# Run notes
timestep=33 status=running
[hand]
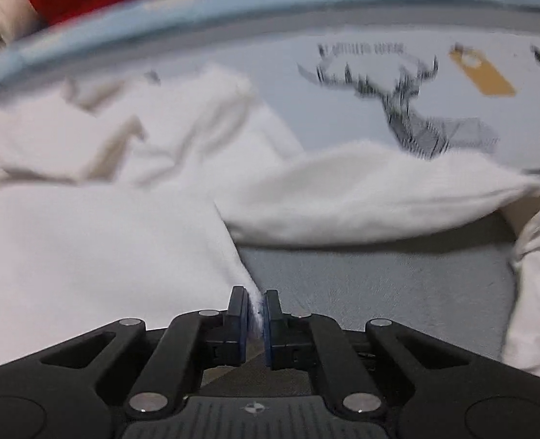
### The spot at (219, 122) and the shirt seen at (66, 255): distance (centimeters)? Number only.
21.2

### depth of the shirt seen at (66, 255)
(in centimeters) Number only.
28.2

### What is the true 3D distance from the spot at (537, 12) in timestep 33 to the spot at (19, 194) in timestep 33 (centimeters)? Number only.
100.8

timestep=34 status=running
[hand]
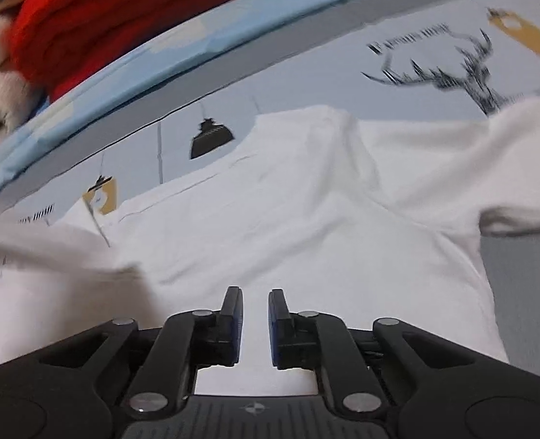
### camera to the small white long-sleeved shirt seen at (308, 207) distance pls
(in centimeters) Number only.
32.5

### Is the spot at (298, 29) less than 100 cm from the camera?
yes

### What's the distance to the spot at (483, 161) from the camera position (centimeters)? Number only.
28.5

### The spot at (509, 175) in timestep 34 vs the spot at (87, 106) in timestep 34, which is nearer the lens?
spot at (509, 175) in timestep 34

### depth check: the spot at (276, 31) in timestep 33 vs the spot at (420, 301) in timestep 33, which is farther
spot at (276, 31) in timestep 33

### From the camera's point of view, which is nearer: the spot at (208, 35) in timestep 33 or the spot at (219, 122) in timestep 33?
spot at (219, 122) in timestep 33

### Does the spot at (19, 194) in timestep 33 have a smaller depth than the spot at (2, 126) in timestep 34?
yes

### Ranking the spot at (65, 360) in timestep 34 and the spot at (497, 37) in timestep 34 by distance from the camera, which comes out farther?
spot at (497, 37) in timestep 34

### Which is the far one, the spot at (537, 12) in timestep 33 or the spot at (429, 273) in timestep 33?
spot at (537, 12) in timestep 33

